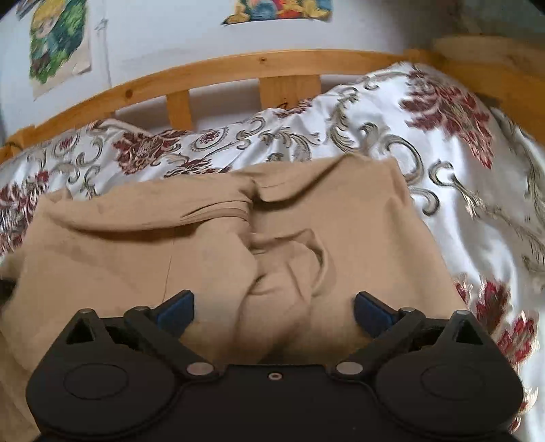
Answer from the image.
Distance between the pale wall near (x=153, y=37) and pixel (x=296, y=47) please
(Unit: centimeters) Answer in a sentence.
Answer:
The distance is about 33.0cm.
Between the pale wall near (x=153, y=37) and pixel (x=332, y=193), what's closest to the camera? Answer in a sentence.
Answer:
That would be pixel (x=332, y=193).
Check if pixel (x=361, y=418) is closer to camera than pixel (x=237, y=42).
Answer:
Yes.
